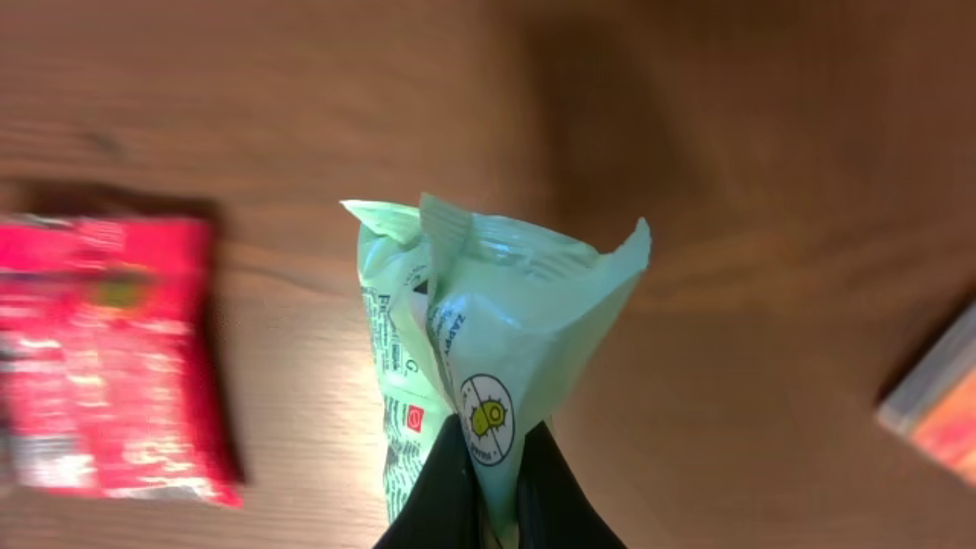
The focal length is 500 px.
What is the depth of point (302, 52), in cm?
22.6
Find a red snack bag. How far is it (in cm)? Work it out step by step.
Location: (116, 429)
Opposite edges: (100, 220), (126, 496)
Span in pixels = √((126 − 100)² + (496 − 220)²) = 277 px
Actual span ≈ 14.1 cm
Depth = focal length × actual span ÷ span in pixels = 500 × 14.1 ÷ 277 = 25.5 cm
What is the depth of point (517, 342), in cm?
8.0
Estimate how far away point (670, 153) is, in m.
0.227
